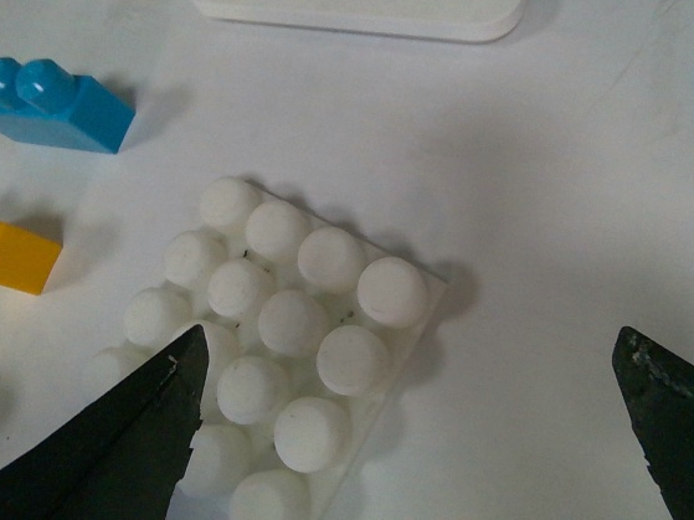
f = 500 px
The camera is 21.1 centimeters above the work surface.
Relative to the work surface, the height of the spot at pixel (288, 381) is 2.3 centimeters.
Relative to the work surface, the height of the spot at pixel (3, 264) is 3.4 centimeters.
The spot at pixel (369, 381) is 2.6 centimeters above the work surface.
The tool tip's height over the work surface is 11.1 centimeters.
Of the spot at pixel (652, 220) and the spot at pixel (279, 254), the spot at pixel (652, 220) is lower.
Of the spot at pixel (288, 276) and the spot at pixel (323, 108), the spot at pixel (288, 276) is higher.
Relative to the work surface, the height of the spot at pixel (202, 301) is 2.2 centimeters.
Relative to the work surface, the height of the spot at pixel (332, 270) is 2.7 centimeters.
